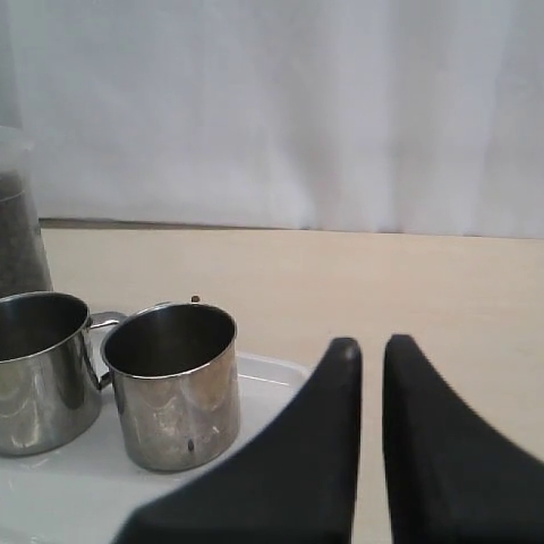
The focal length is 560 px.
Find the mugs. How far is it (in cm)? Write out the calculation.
Pixel: (36, 367)
Opposite edges: (57, 294), (57, 447)
Size in pixels = 447 − 294 = 153 px
Real size ≈ 10.5 cm
Depth = focal length × real size / size in pixels = 560 × 10.5 / 153 = 38.4 cm
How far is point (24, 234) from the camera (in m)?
0.468
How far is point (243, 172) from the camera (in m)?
0.697
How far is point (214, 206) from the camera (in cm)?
72.0
